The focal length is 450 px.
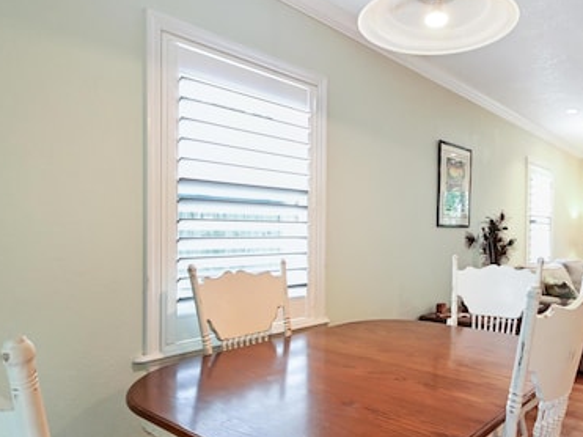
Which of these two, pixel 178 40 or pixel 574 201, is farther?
pixel 574 201

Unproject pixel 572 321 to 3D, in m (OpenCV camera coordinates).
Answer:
(0.75, 0.28, 1.09)

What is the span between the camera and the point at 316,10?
8.38ft

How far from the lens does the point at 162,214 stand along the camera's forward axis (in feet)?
6.45

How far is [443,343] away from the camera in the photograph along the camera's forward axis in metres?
1.81

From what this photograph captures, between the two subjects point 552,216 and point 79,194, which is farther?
point 552,216

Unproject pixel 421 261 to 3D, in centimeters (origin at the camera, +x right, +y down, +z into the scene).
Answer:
(104, 34, 339)

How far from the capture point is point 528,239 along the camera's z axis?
4.95 metres

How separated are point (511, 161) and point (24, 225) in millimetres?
4498

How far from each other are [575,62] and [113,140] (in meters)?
3.20

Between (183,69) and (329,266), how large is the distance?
1316mm

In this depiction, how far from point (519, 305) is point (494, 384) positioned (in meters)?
0.99

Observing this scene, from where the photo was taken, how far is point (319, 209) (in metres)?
2.57

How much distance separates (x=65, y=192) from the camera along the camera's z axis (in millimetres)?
1751

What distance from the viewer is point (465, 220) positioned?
153 inches

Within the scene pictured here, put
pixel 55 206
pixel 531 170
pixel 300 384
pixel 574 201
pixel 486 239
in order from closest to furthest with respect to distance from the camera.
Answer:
pixel 300 384 < pixel 55 206 < pixel 486 239 < pixel 531 170 < pixel 574 201

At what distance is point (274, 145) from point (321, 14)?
87 cm

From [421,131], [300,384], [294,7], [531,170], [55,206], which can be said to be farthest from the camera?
[531,170]

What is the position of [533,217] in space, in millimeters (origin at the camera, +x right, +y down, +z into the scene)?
(2962, -10, 5074)

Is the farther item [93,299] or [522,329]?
[93,299]

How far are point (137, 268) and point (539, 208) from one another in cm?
503

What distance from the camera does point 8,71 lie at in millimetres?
1648

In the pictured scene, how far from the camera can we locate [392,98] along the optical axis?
3.13 m
